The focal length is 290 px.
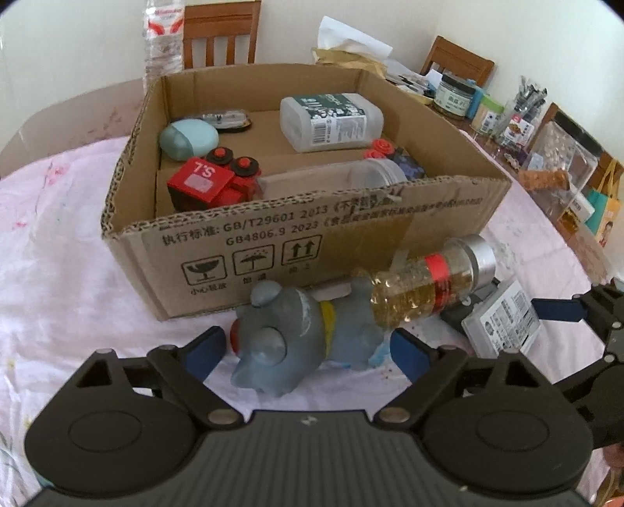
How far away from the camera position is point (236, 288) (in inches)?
5.92

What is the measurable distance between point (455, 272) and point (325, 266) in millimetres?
76

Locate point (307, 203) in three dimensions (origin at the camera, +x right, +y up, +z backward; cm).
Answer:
(0.0, 2.4, -11.9)

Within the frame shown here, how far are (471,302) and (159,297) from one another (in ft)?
0.66

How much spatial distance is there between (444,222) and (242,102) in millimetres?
259

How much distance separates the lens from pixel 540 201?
314 mm

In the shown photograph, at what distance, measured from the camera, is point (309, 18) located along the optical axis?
907 millimetres

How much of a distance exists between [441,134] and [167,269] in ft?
0.81

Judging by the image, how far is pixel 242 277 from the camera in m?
0.14

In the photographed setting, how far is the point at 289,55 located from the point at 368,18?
0.43m

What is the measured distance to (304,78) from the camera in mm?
295

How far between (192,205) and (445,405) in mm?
171

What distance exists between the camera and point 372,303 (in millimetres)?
141

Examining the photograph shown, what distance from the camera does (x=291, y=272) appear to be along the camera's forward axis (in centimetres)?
15.7

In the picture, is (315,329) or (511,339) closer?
(315,329)

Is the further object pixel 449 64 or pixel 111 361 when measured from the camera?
pixel 449 64

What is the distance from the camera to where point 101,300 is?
0.15m

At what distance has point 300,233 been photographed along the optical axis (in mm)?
133

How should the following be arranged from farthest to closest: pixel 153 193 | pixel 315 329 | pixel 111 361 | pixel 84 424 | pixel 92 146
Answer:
pixel 92 146 → pixel 153 193 → pixel 315 329 → pixel 111 361 → pixel 84 424

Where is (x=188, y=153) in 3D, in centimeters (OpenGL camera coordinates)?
(-10.0, 9.1, -21.5)

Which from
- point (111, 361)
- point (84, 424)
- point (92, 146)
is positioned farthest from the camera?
point (92, 146)

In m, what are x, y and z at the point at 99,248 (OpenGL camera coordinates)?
(-0.156, 0.011, -0.175)

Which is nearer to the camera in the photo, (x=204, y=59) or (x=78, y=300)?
(x=78, y=300)
